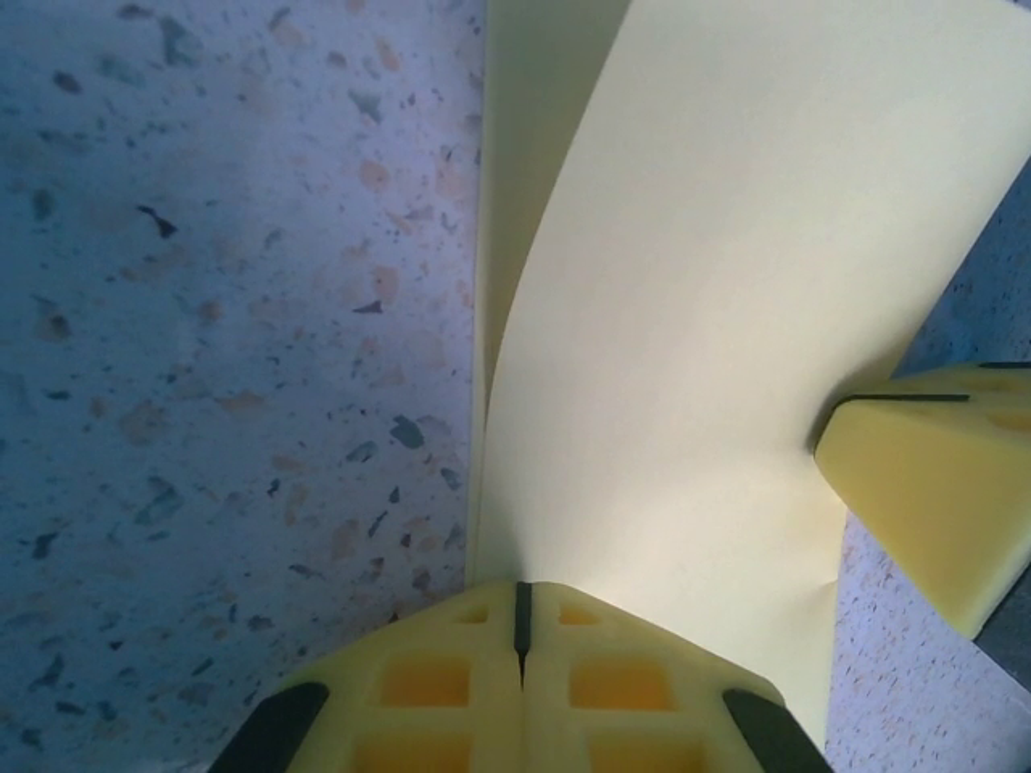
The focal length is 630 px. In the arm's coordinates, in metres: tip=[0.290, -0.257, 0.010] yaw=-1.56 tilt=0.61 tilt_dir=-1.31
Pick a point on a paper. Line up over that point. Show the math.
Paper: at (785, 169)
Where the gripper would land: (516, 608)
Offset right in the picture ~ 0.046 m
Offset up in the picture ~ 0.063 m
Picture right, in the arm's axes = (cos(yaw), sin(yaw)) = (cos(-1.56), sin(-1.56)) = (0.011, -1.000)
Picture up, in the arm's axes = (-sin(yaw), cos(yaw)) = (1.000, 0.011)
Move = offset right * picture right + offset up * picture up = 0.046 * (0.011, -1.000) + 0.063 * (1.000, 0.011) = (0.064, -0.045) m
New position = tip + move = (0.290, -0.257) + (0.064, -0.045) = (0.354, -0.302) m
Distance to move = sqrt(0.064**2 + (-0.045)**2) = 0.078 m
Lined up to begin with (within 0.02 m)? 0.078 >= 0.02, so no
